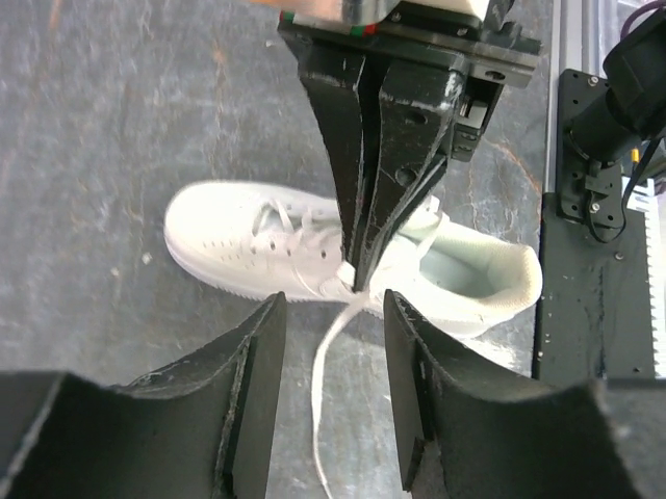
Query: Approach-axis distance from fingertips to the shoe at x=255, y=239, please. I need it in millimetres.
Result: 110 mm
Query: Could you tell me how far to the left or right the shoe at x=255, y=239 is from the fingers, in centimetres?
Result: Left: 5.7 cm
